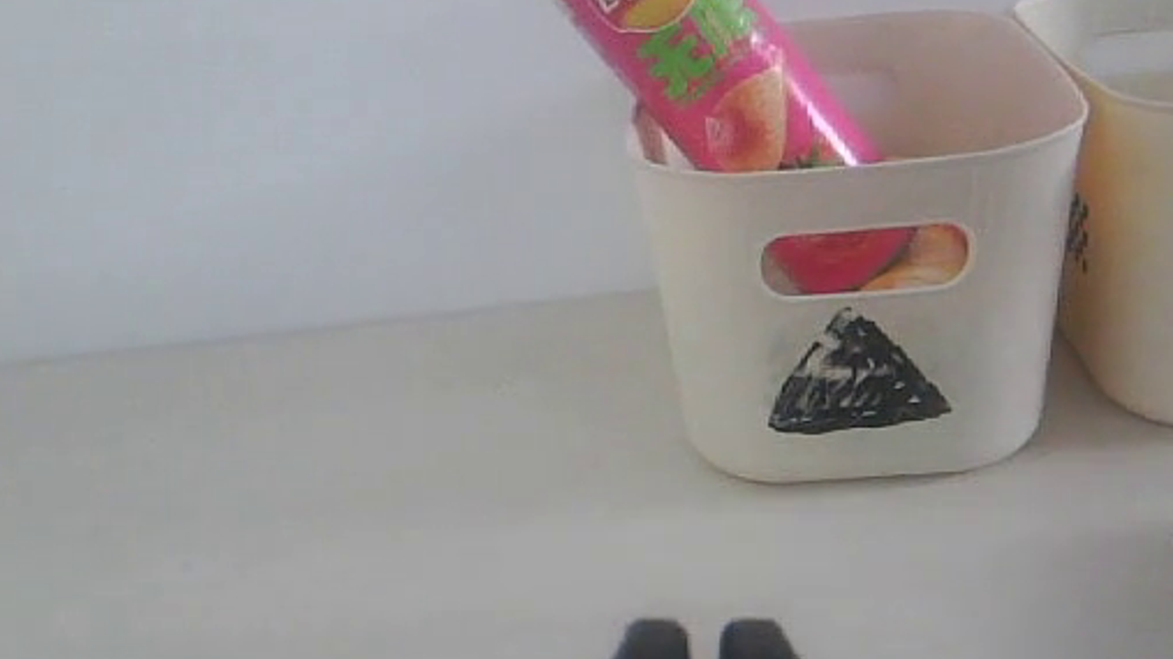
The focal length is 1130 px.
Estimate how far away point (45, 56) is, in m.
0.591
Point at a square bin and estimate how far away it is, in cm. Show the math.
Position in the image: (901, 382)
Edge pixels: (652, 259), (1065, 234)
Apparent size = sqrt((1065 - 652)^2 + (259 - 234)^2) = 414 px
Physical size: about 15.8 cm
Distance = focal length * physical size / apparent size = 1130 * 15.8 / 414 = 43.1 cm
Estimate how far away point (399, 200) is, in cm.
64.0
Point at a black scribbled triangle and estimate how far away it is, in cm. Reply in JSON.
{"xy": [854, 382], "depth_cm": 44.6}
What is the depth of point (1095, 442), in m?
0.490
